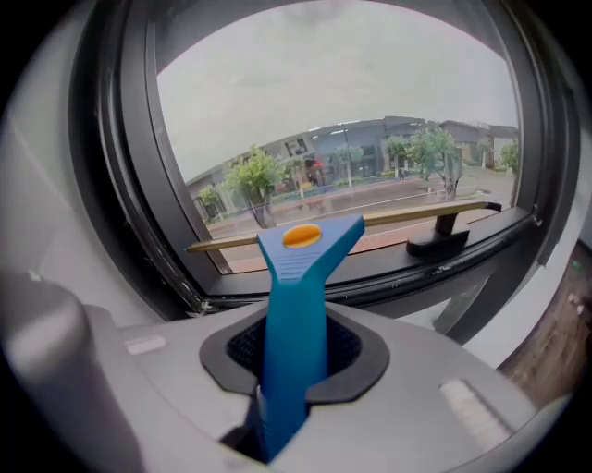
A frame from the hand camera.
Depth estimate for the handle seen at (296, 315), please.
A: 7.0 centimetres
B: 4.4 centimetres
A
Compute the depth of the spot at pixel (320, 321) in camera coordinates.
A: 7.2 centimetres
B: 23.2 centimetres
C: 41.6 centimetres
D: 13.0 centimetres
A
In terms of distance to the camera, which is greater: the spot at pixel (395, 254) or the spot at pixel (289, 309)?
A: the spot at pixel (289, 309)
B: the spot at pixel (395, 254)
B
In this image, which is closer: the spot at pixel (280, 262) or the spot at pixel (219, 285)?
A: the spot at pixel (219, 285)
B: the spot at pixel (280, 262)
B
Where along the depth axis is the spot at pixel (405, 327), counting from the camera?
A: 3.1 centimetres
B: 1.9 centimetres
C: 5.1 centimetres
D: 1.2 centimetres
C
Is the spot at pixel (311, 289) less than 5 centimetres away from where the picture was taken?
A: No
B: Yes
A
What's the spatial distance between the handle seen at (296, 315) and the spot at pixel (289, 309)?
0.5 centimetres
How far does the spot at pixel (311, 289) sit from the spot at pixel (395, 254)?
A: 17.8 centimetres
B: 8.1 centimetres
C: 12.0 centimetres
A
